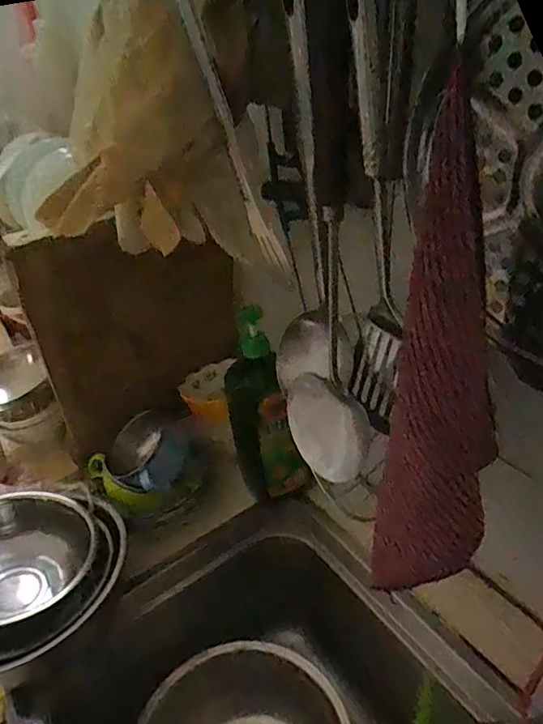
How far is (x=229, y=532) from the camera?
75.7 centimetres

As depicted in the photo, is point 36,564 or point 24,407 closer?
point 36,564

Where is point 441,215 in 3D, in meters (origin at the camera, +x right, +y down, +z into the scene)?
(0.091, -0.079, 0.295)

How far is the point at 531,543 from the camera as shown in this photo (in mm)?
554

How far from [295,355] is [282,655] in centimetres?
46.3

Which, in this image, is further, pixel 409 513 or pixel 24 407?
pixel 24 407

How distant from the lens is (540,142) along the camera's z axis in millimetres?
334

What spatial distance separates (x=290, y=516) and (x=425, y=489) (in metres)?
0.39

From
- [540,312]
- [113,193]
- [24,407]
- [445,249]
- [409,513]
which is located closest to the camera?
[445,249]

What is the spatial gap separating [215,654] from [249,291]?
1.629 ft

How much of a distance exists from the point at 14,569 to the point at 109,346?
30.8 cm

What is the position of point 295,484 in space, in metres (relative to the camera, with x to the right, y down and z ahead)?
(0.033, 0.169, 0.758)

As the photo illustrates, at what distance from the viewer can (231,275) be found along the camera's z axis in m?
0.75

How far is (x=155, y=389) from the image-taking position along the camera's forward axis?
87.1 centimetres

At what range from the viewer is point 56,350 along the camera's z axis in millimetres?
752

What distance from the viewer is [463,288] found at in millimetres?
326

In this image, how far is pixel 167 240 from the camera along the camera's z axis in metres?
0.57

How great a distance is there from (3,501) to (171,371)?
0.29 m

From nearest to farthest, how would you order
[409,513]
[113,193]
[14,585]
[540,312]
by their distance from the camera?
[540,312], [409,513], [113,193], [14,585]

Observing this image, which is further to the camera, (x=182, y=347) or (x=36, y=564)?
(x=182, y=347)

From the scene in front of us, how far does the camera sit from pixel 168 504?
2.436ft

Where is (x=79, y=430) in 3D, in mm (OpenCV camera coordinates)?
(-306, 109, 879)

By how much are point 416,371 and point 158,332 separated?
1.590 feet
